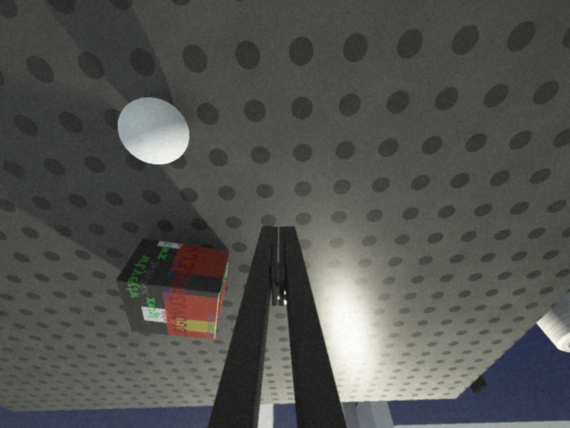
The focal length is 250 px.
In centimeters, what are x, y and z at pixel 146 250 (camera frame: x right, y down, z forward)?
(-12.8, 3.4, 22.9)

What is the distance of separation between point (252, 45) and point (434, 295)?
0.322m

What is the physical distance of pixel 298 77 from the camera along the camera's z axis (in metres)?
0.157

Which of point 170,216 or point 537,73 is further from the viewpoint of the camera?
point 170,216

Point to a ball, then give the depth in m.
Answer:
[153, 130], 0.140 m

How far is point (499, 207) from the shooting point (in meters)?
0.221

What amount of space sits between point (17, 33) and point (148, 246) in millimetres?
164

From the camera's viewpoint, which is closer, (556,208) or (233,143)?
(233,143)

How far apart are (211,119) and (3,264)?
28.6 cm

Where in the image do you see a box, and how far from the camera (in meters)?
(174,288), 0.207 meters

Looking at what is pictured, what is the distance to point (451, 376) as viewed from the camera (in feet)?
1.496

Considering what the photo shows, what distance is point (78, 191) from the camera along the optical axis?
0.207 m

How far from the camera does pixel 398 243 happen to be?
248mm

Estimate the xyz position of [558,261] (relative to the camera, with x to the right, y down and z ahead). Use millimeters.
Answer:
(293, 50, 266)

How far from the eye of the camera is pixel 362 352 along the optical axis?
39.4 cm

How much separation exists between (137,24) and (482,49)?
20.2 centimetres

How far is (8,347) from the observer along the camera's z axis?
37.3cm

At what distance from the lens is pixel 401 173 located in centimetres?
20.0

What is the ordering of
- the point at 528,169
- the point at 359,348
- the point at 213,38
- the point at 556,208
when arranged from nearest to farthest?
the point at 213,38, the point at 528,169, the point at 556,208, the point at 359,348
